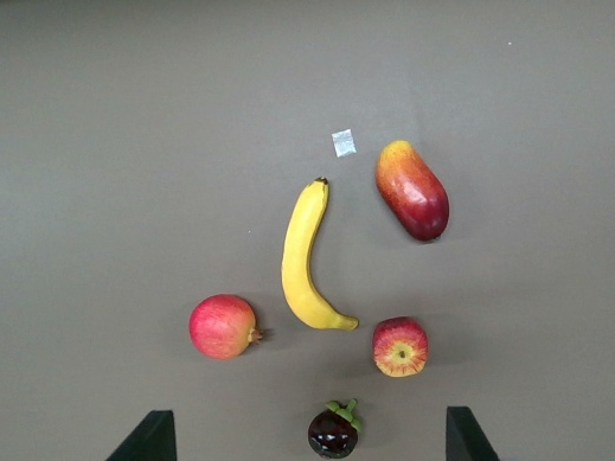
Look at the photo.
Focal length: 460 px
Making a two-panel strip of the banana and the oblong red-and-yellow fruit at pixel (411, 190) arranged as they are in the photo, which panel goes on the left, the oblong red-and-yellow fruit at pixel (411, 190) or the banana?
The banana.
If a tape measure were stretched from the banana to the oblong red-and-yellow fruit at pixel (411, 190), which way would it unroll in the image, left or right?
Right.
Compared with panning right, does panning the camera left carry more or less chance of the apple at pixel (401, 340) blocking the middle of the view?
Less.
If this image were projected onto a see-through screen, is the apple on the right or left for viewers on the projector's side?
Right.
